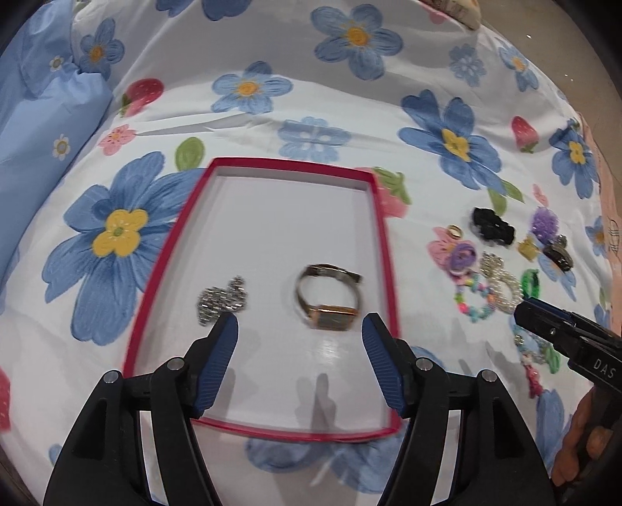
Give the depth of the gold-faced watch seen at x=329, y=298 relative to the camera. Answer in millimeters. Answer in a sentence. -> The gold-faced watch seen at x=329, y=298 has a depth from the camera of 214 mm.
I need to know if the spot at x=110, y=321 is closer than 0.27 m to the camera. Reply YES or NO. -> YES.
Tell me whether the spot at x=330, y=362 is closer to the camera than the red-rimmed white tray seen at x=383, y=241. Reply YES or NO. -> YES.
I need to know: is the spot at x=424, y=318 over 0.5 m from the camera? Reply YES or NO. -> NO.
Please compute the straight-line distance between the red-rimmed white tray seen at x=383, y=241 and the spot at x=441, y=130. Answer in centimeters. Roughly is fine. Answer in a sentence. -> The red-rimmed white tray seen at x=383, y=241 and the spot at x=441, y=130 are 36 cm apart.
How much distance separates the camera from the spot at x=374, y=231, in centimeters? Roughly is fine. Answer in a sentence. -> Seen from the camera, the spot at x=374, y=231 lies at a depth of 26 cm.
